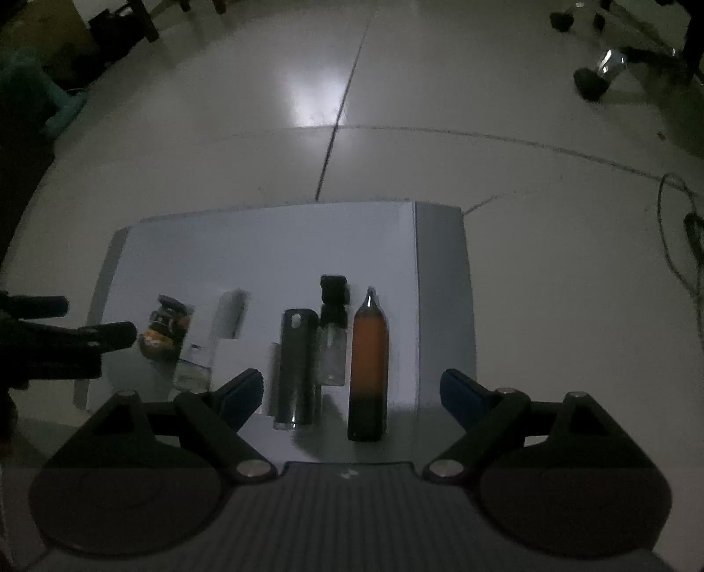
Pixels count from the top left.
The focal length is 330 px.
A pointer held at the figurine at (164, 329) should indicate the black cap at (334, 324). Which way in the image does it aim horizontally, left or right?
Right.
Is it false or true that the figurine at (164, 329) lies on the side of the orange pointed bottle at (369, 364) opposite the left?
False.
